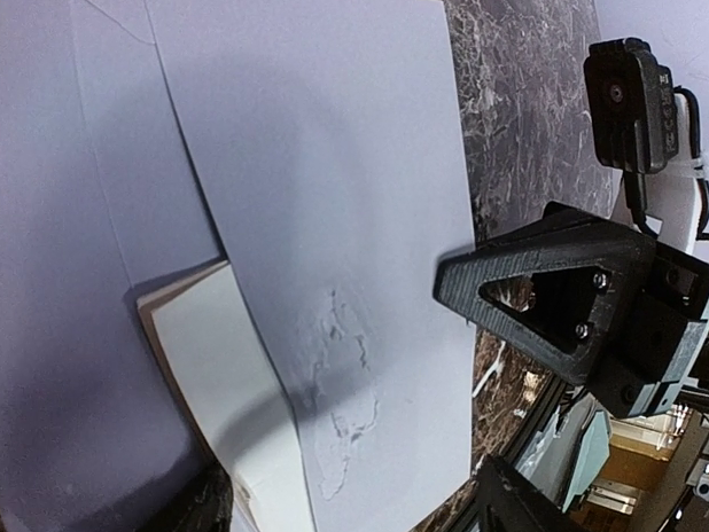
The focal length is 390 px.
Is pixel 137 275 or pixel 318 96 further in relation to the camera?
pixel 318 96

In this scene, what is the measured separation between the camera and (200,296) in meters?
0.080

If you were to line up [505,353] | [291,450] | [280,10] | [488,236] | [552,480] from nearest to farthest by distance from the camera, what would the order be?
[280,10], [291,450], [488,236], [505,353], [552,480]

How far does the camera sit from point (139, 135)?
66 millimetres

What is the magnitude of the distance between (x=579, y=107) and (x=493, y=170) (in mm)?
217

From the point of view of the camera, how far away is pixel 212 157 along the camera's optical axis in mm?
78

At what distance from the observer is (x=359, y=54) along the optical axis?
4.10 inches

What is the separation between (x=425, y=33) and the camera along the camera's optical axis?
0.410 ft

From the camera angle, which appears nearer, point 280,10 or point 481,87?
point 280,10

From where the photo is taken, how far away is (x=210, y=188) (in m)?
0.079

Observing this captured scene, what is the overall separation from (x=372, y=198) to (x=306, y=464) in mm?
83

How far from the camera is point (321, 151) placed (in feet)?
0.326

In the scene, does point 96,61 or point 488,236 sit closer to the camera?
point 96,61

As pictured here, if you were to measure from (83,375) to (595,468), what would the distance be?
3.010 feet

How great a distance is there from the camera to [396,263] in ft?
0.417

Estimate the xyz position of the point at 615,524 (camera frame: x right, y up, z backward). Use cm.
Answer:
(343.6, -335.3, -357.5)

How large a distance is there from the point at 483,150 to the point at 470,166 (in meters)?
0.014

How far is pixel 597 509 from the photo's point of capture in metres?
3.867

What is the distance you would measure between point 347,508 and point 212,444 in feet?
0.236

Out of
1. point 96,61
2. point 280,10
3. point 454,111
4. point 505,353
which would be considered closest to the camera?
point 96,61

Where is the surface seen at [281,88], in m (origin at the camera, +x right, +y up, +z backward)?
(-0.017, 0.043, -0.088)

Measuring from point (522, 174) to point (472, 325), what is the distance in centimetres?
9.5

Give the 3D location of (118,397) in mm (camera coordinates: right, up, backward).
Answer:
(-50, -28, -70)
